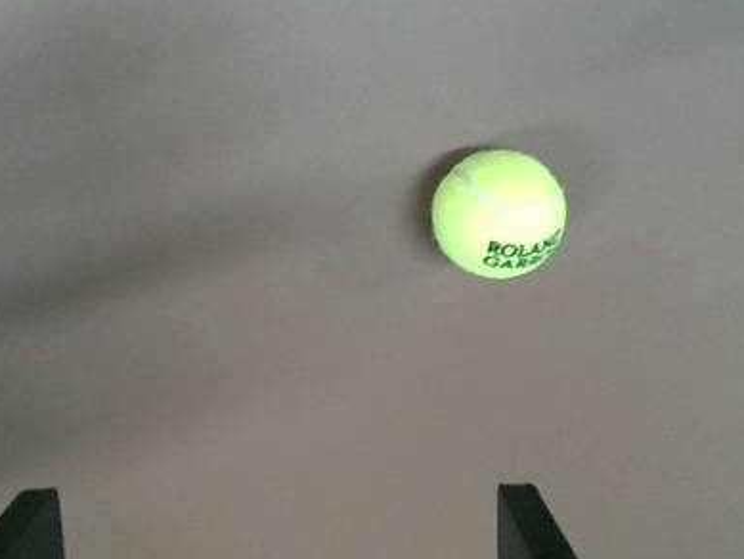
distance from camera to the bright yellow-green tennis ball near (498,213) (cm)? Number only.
35.8

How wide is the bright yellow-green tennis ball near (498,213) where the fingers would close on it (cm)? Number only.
6.7

